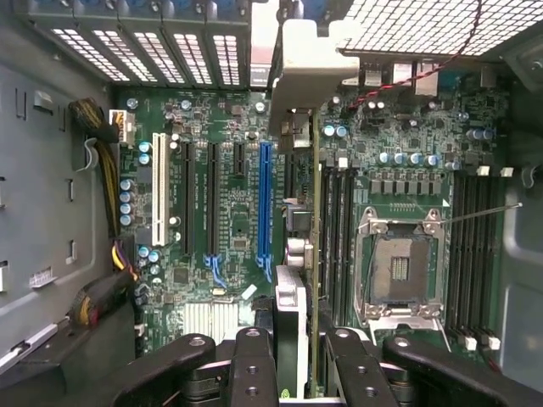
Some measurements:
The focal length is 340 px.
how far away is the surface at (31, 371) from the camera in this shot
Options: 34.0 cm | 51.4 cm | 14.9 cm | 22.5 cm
14.9 cm

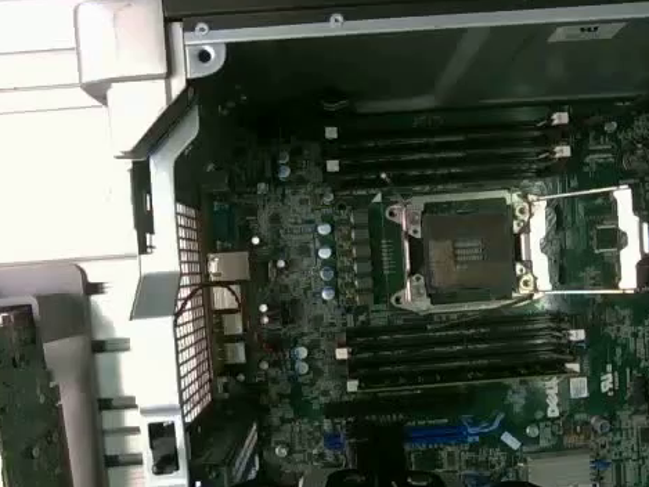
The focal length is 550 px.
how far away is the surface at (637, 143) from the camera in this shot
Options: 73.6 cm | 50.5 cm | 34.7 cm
34.7 cm

